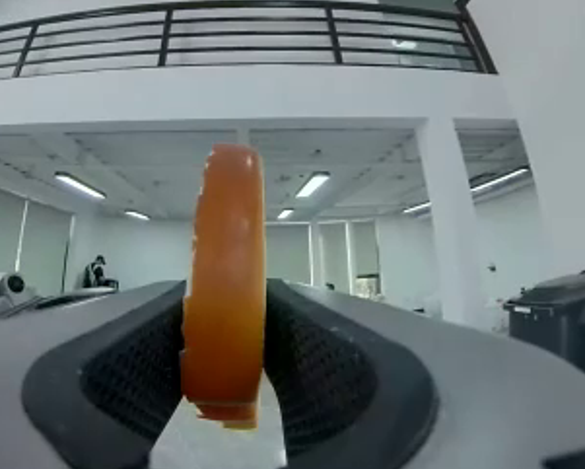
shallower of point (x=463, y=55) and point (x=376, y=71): point (x=376, y=71)
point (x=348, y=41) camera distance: 2.31 meters
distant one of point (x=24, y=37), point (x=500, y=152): point (x=500, y=152)
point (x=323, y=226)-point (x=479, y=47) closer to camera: point (x=479, y=47)
